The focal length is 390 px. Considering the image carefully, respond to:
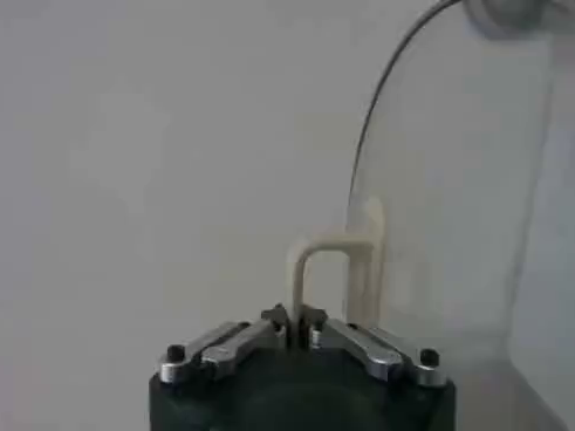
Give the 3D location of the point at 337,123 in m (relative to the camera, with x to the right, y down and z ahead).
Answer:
(0.071, -0.130, 0.550)

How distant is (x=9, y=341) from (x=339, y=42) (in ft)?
2.47

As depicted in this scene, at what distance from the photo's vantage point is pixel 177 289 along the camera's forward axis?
63.4 centimetres

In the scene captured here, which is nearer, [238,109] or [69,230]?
[238,109]

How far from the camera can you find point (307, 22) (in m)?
0.51

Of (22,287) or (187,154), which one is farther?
(22,287)

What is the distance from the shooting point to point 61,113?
553 mm

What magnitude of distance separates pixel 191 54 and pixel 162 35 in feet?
0.15

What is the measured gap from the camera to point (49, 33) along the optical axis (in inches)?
20.68

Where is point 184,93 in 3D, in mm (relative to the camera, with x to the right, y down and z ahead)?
(-148, -175, 547)

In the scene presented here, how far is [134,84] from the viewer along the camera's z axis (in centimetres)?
54.0

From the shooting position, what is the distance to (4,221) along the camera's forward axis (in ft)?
1.98

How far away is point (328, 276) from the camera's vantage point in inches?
24.16

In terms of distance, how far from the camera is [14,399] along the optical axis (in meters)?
0.71

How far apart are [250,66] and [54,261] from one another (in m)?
0.45

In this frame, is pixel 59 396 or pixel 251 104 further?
pixel 59 396

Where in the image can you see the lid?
(463, 211)
